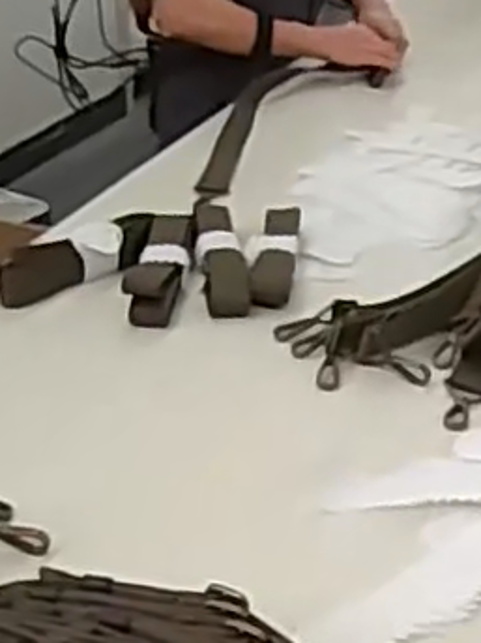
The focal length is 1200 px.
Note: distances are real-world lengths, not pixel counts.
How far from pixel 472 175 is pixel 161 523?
2.363 ft

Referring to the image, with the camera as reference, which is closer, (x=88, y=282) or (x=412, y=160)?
(x=88, y=282)

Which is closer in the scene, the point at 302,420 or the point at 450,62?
the point at 302,420

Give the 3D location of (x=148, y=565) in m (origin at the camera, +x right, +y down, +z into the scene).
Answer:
(-0.059, 0.156, 0.783)

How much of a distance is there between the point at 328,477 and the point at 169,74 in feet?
3.687

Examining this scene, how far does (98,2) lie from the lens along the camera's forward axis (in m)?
1.863

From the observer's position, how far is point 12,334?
3.608 ft

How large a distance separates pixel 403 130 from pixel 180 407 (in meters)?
0.697

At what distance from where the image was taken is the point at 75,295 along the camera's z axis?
3.751 feet

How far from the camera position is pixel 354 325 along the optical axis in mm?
1013

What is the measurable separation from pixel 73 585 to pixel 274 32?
1.130 metres

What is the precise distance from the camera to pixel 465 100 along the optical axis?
1.649 m

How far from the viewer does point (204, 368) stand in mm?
1041

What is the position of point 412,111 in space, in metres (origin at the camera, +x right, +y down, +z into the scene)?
(0.237, -0.288, 1.625)

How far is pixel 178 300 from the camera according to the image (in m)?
1.116

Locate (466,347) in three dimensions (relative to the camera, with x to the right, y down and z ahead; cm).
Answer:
(19.4, 2.2, 102.3)

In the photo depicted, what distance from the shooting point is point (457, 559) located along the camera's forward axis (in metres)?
0.790

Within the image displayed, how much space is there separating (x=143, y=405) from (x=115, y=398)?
2.8 centimetres

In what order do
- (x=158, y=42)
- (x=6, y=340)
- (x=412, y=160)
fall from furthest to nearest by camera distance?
(x=158, y=42) → (x=412, y=160) → (x=6, y=340)

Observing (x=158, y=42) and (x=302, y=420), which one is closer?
(x=302, y=420)

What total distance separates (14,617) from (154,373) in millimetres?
362

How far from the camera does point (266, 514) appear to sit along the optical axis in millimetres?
842

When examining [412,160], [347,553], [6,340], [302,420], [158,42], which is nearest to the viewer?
[347,553]
